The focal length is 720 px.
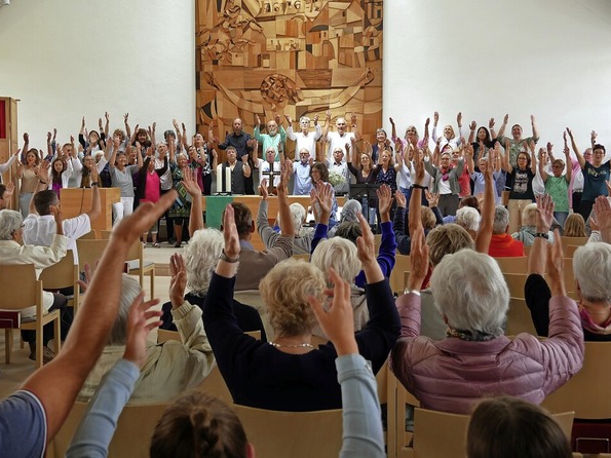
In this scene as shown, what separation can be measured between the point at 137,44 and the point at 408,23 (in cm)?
525

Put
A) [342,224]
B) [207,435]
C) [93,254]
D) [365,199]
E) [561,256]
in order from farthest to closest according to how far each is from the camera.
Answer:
[365,199]
[93,254]
[342,224]
[561,256]
[207,435]

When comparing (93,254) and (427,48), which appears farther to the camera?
(427,48)

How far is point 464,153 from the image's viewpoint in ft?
36.7

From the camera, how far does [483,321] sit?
2.10 metres

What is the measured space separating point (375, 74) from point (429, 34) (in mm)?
1232

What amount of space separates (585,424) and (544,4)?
1168cm

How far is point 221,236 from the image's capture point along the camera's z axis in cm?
354

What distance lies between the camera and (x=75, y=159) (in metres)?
11.9

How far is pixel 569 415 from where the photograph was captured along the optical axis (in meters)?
1.88

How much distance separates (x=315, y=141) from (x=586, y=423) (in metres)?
10.6

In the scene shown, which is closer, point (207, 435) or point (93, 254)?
point (207, 435)

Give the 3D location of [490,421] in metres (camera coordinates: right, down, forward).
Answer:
(0.31, 0.33, 1.22)

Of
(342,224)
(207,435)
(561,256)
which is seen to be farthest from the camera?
(342,224)

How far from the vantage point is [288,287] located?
218cm

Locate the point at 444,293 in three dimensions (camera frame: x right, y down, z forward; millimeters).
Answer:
(416, 193, 2152)

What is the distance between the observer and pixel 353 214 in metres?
6.11

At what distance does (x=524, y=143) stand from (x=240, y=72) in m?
5.41

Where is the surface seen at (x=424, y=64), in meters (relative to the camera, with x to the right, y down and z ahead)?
(2.21, -3.06, 13.30)

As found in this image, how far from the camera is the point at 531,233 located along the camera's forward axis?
229 inches

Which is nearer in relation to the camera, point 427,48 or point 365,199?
point 365,199

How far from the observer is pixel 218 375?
258 centimetres

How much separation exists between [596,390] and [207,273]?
172 cm
